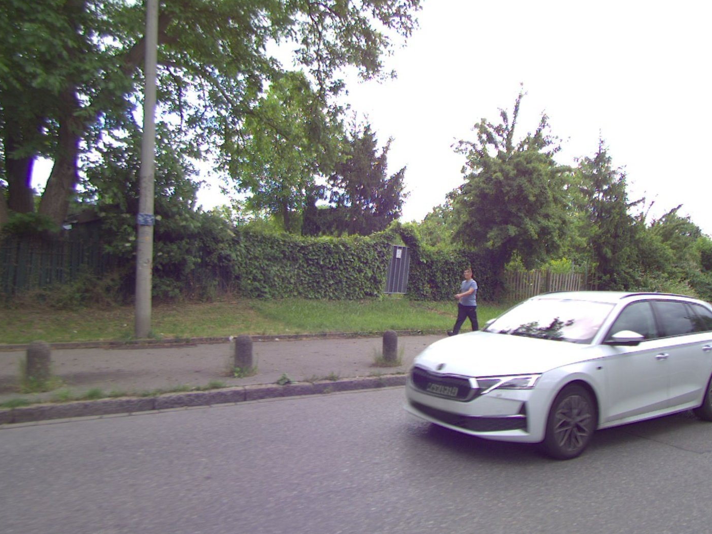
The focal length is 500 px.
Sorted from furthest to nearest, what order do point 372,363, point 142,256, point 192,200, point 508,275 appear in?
point 508,275 > point 192,200 > point 142,256 > point 372,363

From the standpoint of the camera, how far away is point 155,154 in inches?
490

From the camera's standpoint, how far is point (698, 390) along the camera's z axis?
18.0ft

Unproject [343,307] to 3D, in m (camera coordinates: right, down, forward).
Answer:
(-0.37, 1.17, 15.06)

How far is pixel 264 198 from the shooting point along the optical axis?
3577 centimetres

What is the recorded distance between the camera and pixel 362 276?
1714 cm

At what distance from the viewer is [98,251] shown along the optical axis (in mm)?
12080

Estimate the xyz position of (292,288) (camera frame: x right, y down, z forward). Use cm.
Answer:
(-200, 64, 1584)

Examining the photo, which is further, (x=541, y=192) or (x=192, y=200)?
(x=541, y=192)

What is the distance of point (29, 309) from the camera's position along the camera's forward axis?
10914mm

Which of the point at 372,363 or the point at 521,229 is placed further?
the point at 521,229

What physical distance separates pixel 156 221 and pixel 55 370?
5425 mm

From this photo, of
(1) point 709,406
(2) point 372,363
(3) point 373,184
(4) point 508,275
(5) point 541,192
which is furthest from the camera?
(3) point 373,184

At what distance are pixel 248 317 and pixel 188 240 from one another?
2.42 meters

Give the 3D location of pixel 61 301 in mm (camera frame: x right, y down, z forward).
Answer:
(-6526, 755, 11324)

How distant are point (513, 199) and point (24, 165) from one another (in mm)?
16280

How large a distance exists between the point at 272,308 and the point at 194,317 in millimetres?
2156

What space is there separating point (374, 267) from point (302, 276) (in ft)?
9.07

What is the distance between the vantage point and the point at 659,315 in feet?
19.4

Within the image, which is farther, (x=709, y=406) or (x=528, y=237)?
(x=528, y=237)

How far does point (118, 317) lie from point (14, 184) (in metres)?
3.98

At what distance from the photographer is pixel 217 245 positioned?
1383 centimetres

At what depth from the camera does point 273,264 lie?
50.7ft
